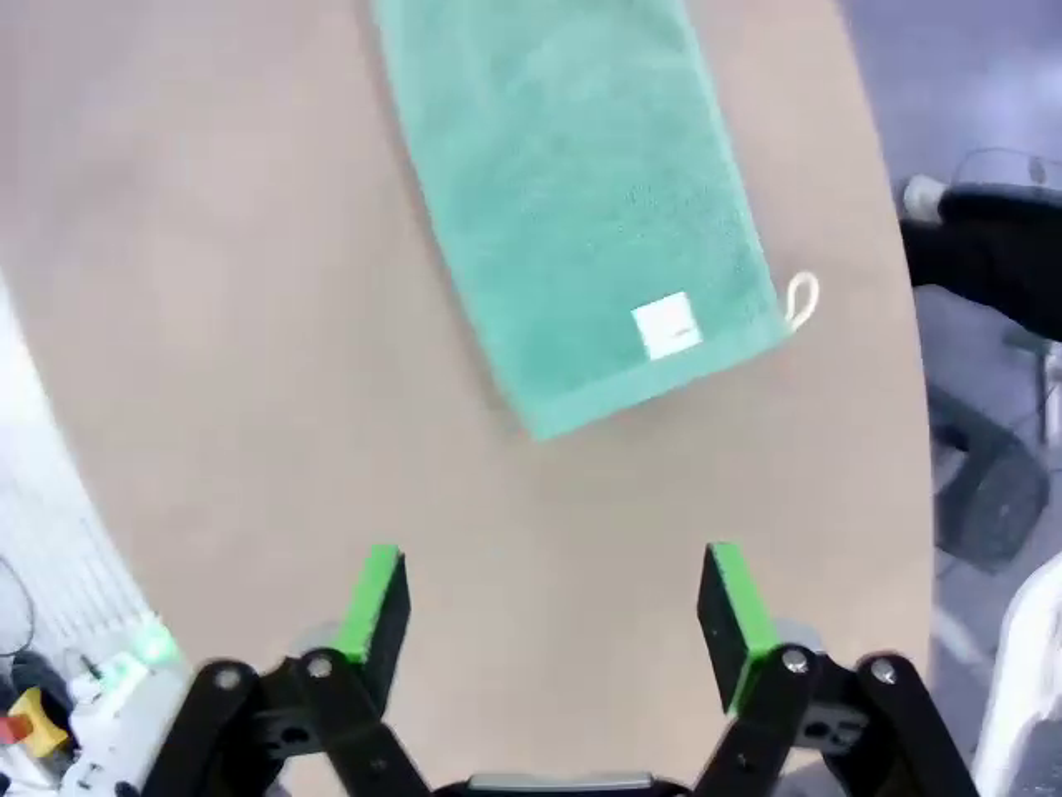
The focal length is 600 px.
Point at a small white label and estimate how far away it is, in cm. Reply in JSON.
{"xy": [666, 322], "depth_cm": 34.4}
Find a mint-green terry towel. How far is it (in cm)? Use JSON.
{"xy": [561, 123], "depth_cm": 30.8}
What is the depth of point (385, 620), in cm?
11.9
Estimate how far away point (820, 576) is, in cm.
40.3
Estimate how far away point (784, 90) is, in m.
0.309
